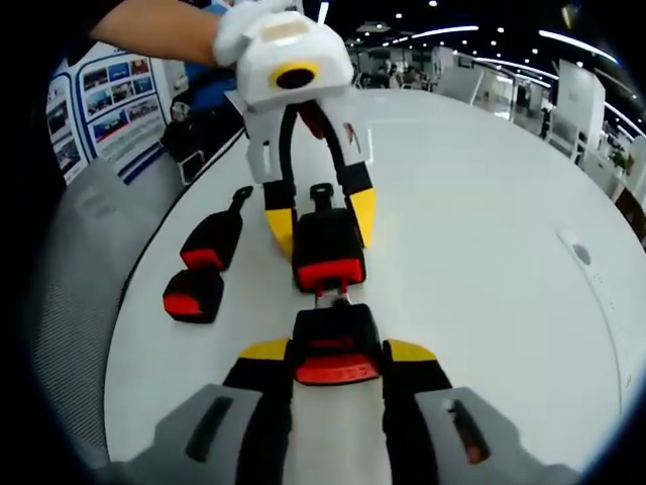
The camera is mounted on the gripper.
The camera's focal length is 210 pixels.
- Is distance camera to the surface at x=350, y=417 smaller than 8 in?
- Yes.
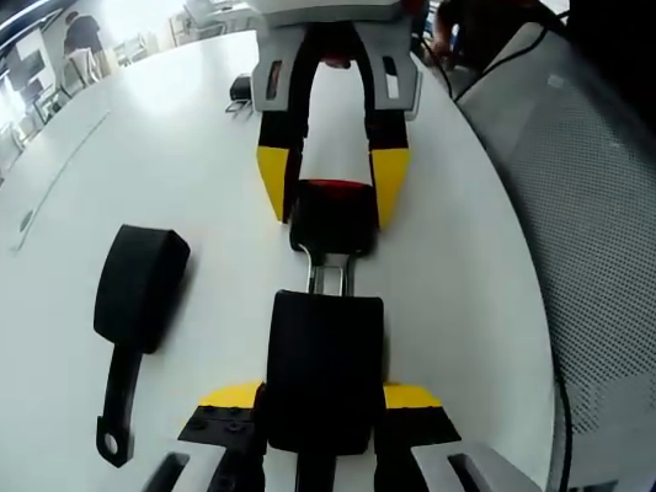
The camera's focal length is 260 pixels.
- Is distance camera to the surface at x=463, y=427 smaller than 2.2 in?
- No.
